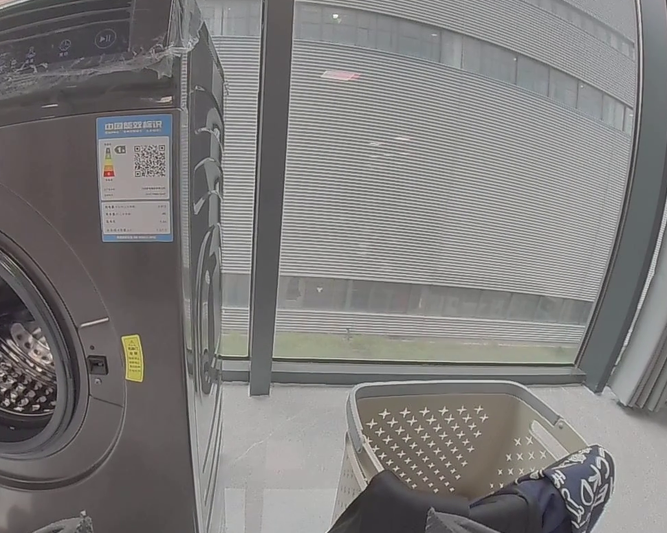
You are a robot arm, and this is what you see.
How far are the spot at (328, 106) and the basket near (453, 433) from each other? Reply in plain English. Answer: 0.908 metres or so.
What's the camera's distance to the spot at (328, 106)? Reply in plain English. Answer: 1.043 metres.
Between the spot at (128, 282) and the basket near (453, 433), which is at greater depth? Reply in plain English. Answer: It's the basket near (453, 433).
